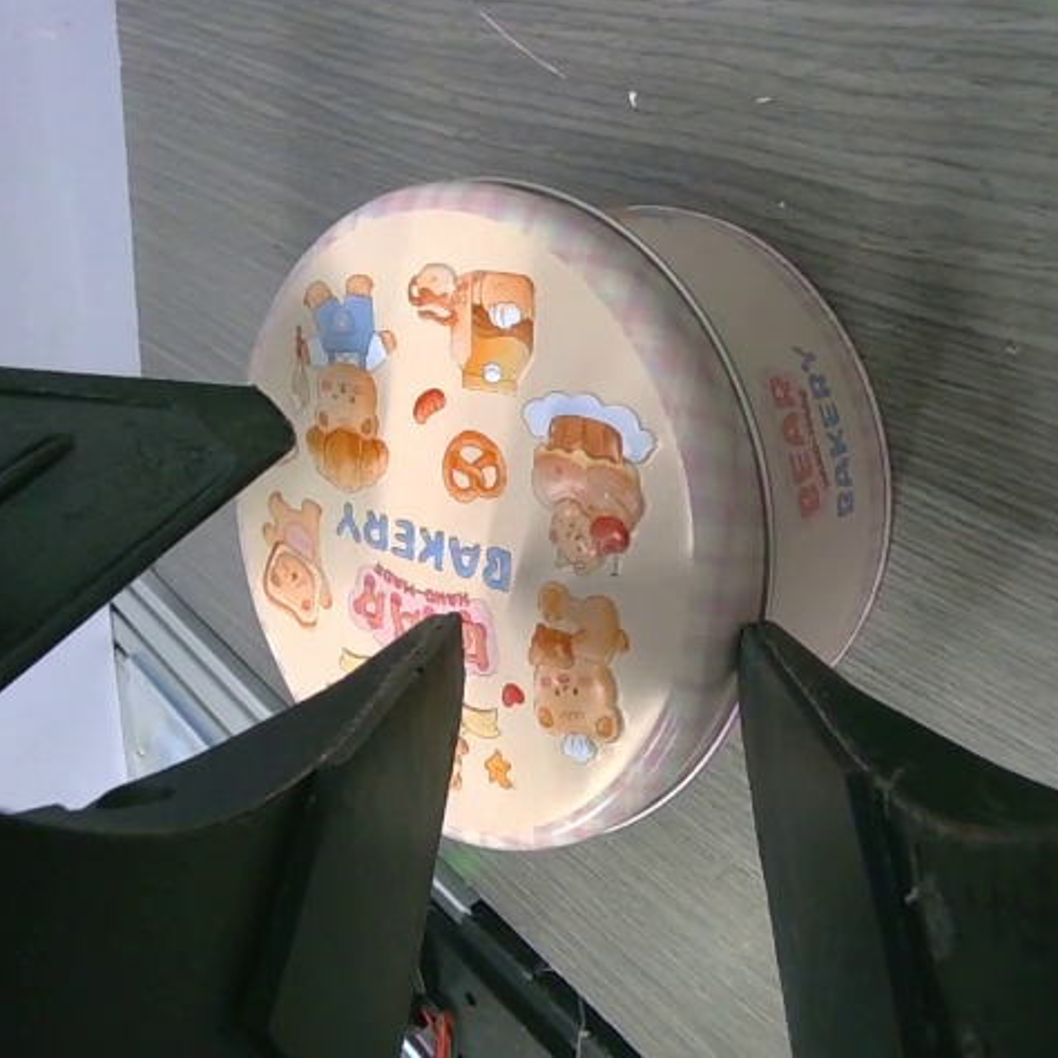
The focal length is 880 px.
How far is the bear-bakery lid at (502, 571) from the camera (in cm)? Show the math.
Real span ≈ 12.4 cm
Opposite edges: (502, 186), (502, 847)
Span in the image = 847 - 186 = 661 px
Depth = focal length * real span / span in the image = 880 * 12.4 / 661 = 16.5 cm
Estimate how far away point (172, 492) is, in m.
0.15
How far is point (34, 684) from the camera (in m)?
0.54
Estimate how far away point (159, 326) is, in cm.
41.1
